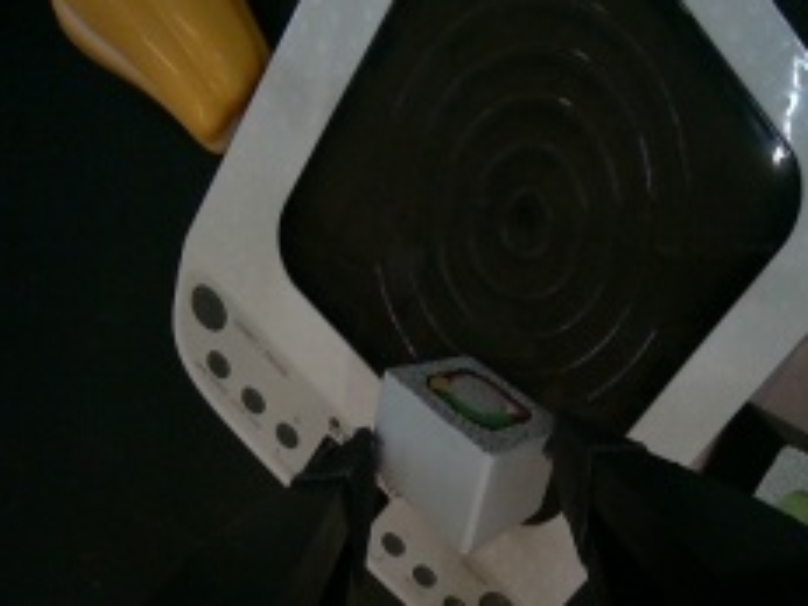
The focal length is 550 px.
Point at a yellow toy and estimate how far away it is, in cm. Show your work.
Pixel: (148, 22)
Endpoints: (75, 43), (267, 43)
Apparent size = 267 - 75 = 192 px
Actual size ~ 5.9 cm
Depth = focal length * actual size / apparent size = 550 * 5.9 / 192 = 16.9 cm
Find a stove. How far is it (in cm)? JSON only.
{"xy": [274, 173], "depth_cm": 18.8}
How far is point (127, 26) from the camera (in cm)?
16.5
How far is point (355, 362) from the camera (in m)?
0.203
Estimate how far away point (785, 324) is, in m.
0.176
